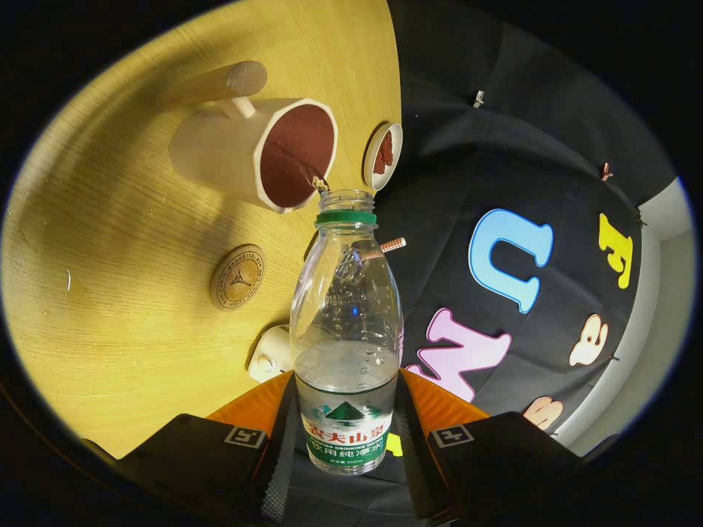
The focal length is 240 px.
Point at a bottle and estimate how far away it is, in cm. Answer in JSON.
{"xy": [345, 304], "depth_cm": 10.2}
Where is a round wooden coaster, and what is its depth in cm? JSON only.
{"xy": [241, 269], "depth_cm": 26.4}
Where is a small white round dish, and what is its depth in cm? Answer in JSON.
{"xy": [374, 178], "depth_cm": 54.5}
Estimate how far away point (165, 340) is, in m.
0.183
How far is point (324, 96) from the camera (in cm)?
24.6
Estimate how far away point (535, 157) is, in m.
0.603
